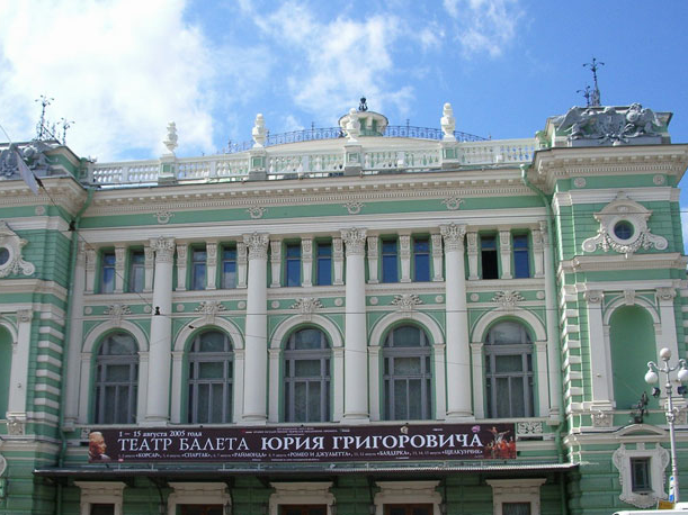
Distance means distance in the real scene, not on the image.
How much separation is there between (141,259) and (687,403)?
59.2 ft

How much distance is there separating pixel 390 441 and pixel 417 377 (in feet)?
9.12

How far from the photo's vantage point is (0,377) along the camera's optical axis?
106ft

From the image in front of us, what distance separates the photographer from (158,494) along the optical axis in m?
31.4

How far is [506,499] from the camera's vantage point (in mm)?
30375

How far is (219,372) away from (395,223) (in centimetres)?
758

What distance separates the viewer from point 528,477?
30.0 m

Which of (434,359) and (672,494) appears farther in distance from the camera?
(434,359)

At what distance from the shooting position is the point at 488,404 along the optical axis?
31.8 metres

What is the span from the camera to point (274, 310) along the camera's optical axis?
32998 millimetres

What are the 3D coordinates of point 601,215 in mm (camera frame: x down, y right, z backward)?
(-1259, 7689, -30410)

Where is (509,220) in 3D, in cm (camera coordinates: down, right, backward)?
(-117, 530, -3259)

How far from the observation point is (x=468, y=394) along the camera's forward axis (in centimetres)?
3130

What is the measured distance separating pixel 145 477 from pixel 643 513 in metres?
15.4

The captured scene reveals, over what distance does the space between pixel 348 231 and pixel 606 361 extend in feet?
29.9

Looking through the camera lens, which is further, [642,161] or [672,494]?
[642,161]

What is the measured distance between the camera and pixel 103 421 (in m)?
33.1

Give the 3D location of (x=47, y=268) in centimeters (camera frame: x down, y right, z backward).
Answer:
(35, -960, -3276)

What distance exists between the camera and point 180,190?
33637 millimetres

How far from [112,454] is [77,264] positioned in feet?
21.9
